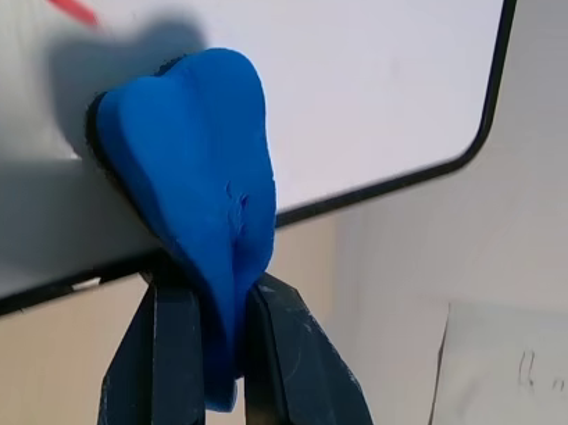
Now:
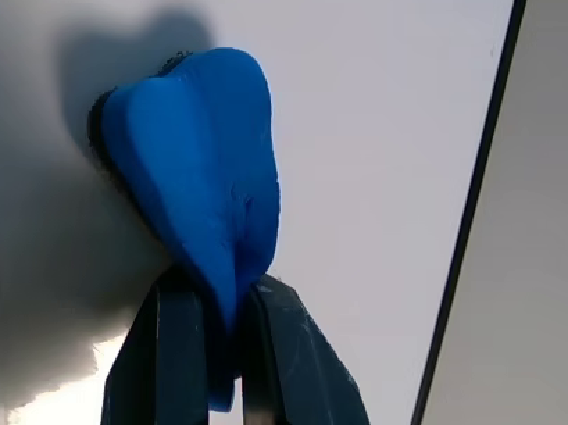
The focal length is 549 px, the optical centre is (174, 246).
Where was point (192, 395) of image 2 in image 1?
on the gripper
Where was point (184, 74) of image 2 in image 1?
moved
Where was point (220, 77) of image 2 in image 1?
moved
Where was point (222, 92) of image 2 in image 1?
moved
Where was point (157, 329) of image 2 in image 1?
on the gripper
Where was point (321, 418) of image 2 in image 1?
on the gripper
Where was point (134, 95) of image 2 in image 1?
moved
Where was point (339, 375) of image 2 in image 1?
on the gripper
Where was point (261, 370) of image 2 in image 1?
on the gripper
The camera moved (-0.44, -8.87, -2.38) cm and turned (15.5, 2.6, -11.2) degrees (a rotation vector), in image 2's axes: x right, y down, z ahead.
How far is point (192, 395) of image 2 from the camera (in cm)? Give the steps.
Match in image 1: it moves with the camera, so can't triangulate
Depth ≈ 8.3 cm
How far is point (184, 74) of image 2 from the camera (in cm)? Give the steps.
Match in image 1: it moved, so can't triangulate
Depth ≈ 9.9 cm
